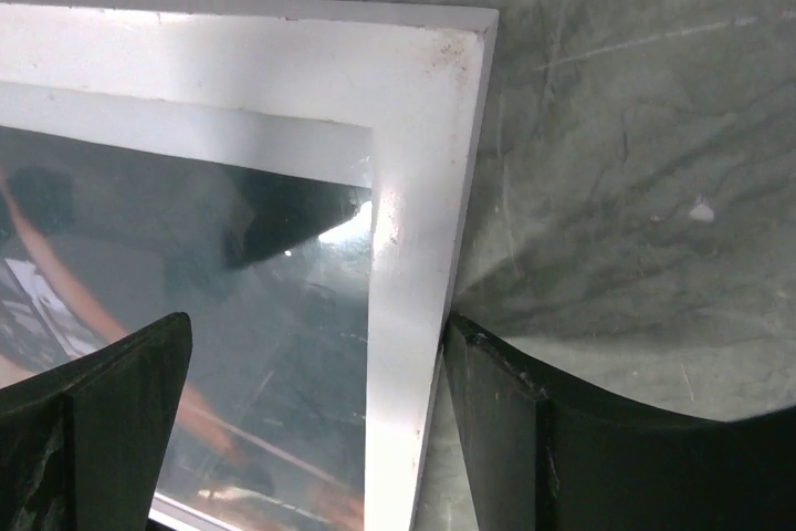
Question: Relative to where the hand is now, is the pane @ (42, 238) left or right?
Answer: That's left.

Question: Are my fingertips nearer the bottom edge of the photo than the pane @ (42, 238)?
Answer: Yes.

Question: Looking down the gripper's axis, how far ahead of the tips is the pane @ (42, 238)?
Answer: 5.3 cm along the approach axis.

